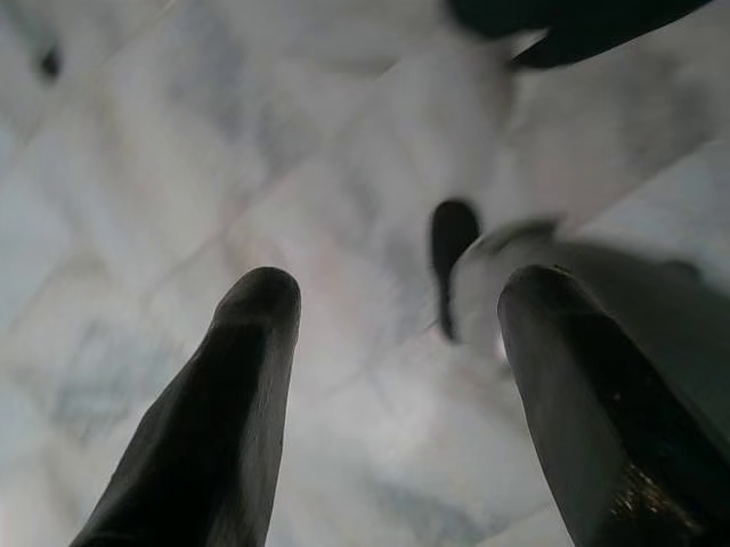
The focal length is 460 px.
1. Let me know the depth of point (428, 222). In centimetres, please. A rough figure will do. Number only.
61
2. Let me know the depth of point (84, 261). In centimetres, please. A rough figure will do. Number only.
68
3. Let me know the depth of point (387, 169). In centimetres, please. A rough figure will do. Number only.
60
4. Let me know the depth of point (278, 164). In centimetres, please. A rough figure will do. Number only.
62
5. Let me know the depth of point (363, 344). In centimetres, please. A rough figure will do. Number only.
65
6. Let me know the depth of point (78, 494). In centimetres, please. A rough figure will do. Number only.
77
